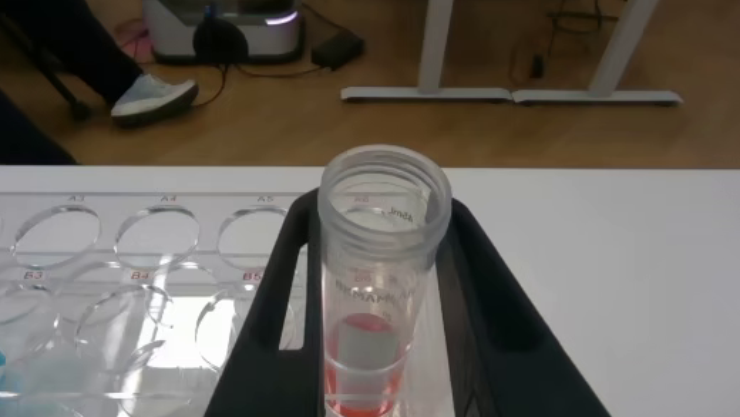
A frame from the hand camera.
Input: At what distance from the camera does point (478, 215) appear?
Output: roughly 263mm
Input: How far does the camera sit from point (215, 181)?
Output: roughly 275mm
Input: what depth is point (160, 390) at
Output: roughly 181mm
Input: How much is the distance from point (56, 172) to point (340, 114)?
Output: roughly 1303mm
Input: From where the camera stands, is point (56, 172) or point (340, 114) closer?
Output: point (56, 172)
